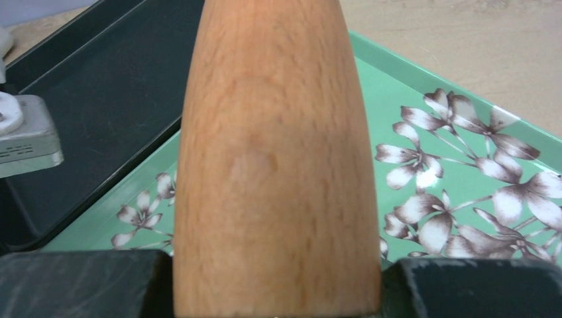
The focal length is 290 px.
Is the camera more than 0.5 m away from the point at (498, 169)? (yes/no)
no

Please give distance of the point at (173, 16) from the wooden rolling pin @ (274, 146).
0.377 m

Say the depth of the point at (423, 199).
0.209 m

What's the depth of the wooden rolling pin @ (274, 146) in this frame?
0.063 m

